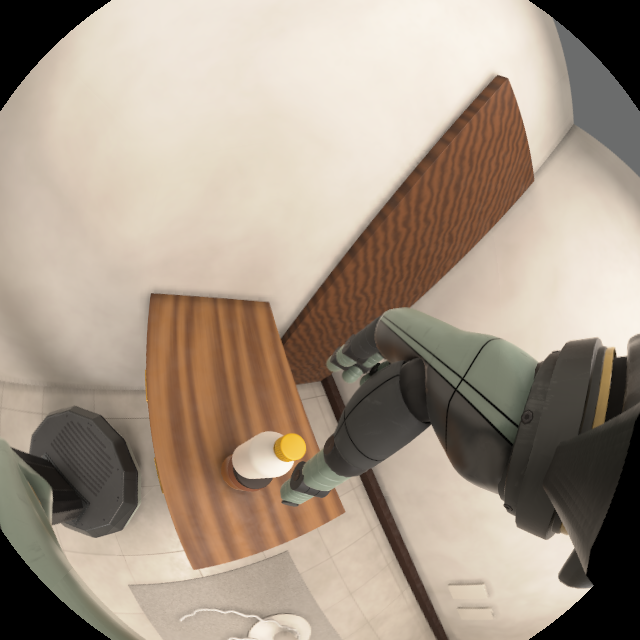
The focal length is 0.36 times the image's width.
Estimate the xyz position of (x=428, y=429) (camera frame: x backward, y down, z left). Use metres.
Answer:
(-1.066, 0.600, -0.594)

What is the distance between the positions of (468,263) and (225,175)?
108.5 centimetres

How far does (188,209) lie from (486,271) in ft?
3.847

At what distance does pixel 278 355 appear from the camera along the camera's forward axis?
2.192 feet

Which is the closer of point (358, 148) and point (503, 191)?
point (358, 148)

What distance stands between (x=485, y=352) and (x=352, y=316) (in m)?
0.946

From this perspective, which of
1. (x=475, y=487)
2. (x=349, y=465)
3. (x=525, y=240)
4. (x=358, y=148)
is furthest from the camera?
(x=475, y=487)

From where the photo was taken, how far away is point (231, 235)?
1.688ft

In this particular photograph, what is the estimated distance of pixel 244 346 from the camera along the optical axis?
24.48 inches

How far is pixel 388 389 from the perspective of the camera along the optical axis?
8.7cm

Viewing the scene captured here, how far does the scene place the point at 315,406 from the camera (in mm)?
1532

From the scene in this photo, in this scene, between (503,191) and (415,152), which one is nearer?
(415,152)

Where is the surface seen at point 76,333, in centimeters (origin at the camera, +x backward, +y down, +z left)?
(-48.1, 4.7, 85.6)

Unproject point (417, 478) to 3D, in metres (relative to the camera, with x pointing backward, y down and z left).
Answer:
(-1.060, 0.946, -0.582)

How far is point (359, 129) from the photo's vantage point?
382mm

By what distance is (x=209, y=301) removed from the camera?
0.644 meters

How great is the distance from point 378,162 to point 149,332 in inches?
28.38

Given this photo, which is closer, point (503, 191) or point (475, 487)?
point (503, 191)

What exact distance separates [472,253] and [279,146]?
3.283 ft

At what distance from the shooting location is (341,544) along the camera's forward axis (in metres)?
0.925

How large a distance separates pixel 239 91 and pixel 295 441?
0.552 m

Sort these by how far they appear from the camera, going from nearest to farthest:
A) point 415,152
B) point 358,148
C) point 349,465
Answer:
point 349,465 → point 358,148 → point 415,152

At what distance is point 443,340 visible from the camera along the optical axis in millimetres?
81
